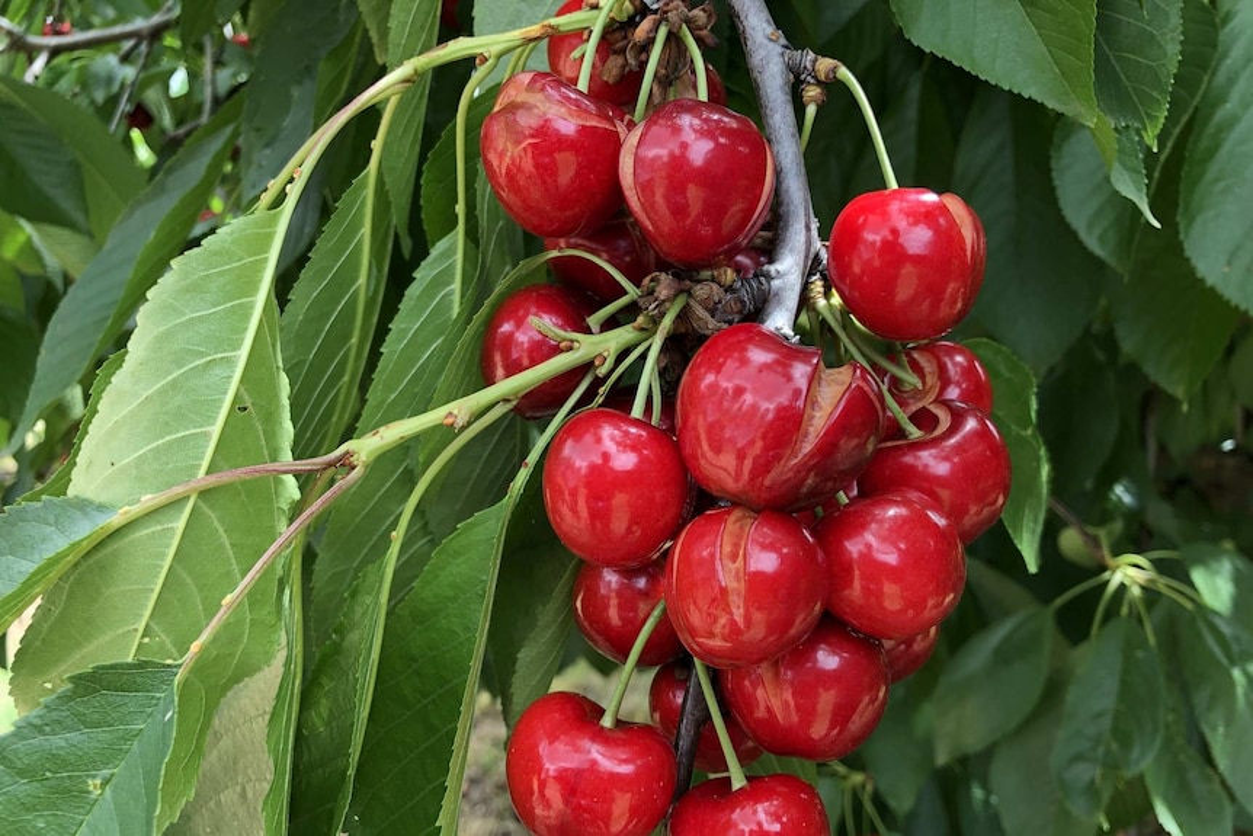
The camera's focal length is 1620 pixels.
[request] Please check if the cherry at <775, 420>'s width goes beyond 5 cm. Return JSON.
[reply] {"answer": false}
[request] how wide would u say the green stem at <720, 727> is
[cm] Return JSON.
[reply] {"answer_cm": 0.2}
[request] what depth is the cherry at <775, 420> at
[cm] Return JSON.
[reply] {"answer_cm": 21.6}
